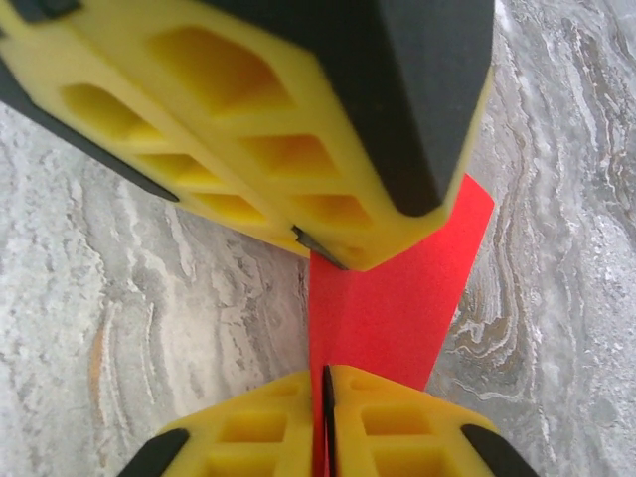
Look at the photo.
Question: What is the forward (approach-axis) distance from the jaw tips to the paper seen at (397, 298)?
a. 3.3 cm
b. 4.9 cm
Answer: a

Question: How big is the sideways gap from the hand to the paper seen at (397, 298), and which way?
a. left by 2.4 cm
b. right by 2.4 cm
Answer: b

